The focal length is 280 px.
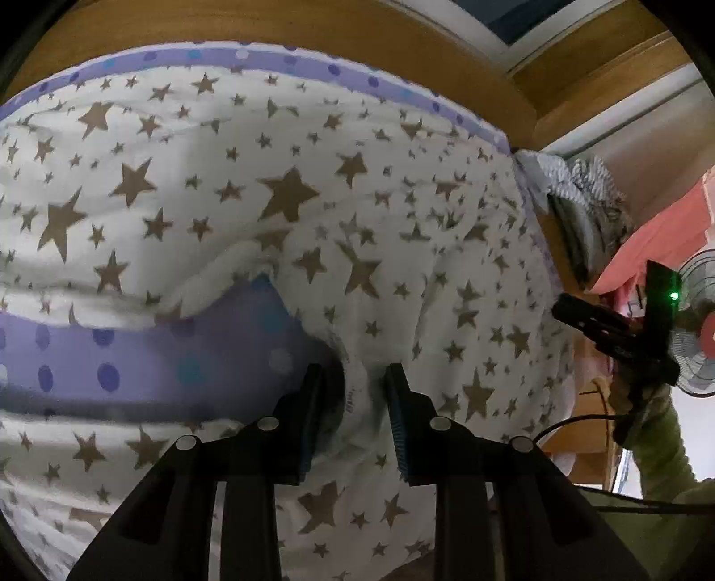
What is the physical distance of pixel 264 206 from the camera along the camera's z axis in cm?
13.1

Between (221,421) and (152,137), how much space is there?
6.26 inches

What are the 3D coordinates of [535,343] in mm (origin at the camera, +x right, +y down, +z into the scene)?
(167, 39, 219)

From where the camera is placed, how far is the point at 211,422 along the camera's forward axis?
0.098 m

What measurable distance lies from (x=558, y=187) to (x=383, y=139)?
0.406 meters

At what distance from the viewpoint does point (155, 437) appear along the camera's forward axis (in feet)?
0.277

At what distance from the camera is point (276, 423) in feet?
0.267

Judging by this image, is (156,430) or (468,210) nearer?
(156,430)

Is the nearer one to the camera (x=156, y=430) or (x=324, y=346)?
(x=156, y=430)

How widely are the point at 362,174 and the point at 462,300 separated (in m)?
0.108

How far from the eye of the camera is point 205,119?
0.407 feet

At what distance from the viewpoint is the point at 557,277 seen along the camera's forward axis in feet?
0.988

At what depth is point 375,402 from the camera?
0.131 meters

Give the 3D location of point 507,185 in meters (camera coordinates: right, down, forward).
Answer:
(0.175, -0.136, 0.267)

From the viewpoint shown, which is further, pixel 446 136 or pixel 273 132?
pixel 446 136

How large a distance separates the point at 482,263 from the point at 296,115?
0.582 ft

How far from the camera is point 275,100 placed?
0.497 ft

